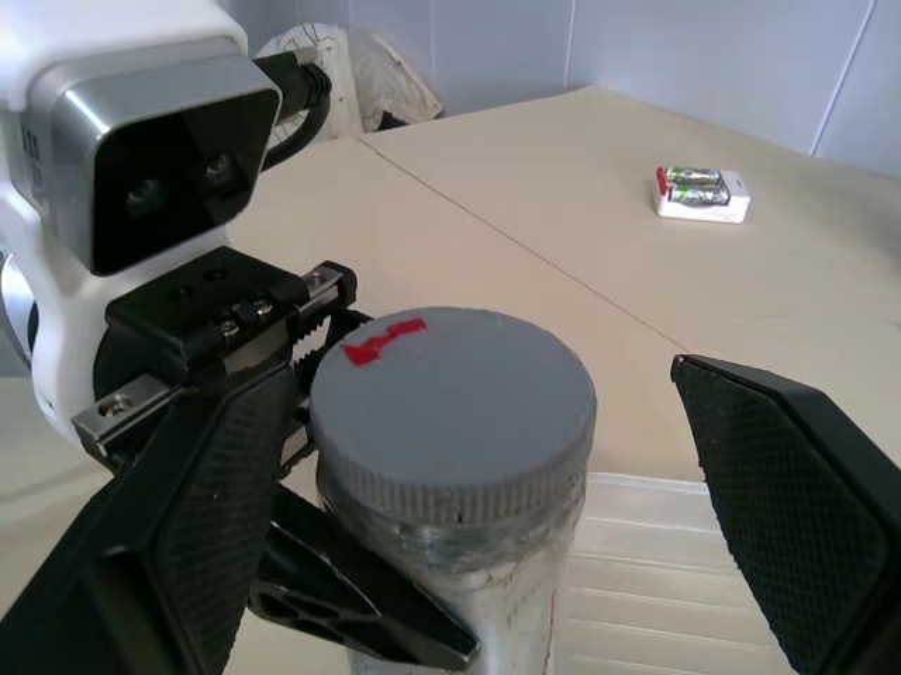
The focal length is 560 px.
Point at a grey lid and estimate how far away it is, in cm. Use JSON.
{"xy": [465, 425], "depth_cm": 8.7}
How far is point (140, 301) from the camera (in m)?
0.120
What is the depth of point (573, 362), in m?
0.100
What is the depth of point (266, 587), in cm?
9.3
